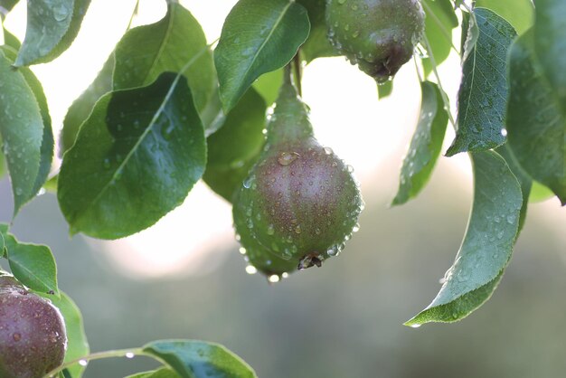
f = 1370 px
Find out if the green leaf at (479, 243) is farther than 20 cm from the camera yes
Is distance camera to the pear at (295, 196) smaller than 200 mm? no
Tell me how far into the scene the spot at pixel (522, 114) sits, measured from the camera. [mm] The spot at pixel (522, 114) sits about 341 mm away.
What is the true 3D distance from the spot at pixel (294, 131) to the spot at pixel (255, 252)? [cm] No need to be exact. Around 5 cm, point to point.
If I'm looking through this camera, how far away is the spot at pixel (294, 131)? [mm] 450 mm from the camera.
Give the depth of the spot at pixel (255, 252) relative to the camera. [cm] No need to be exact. Roughly 47 cm.
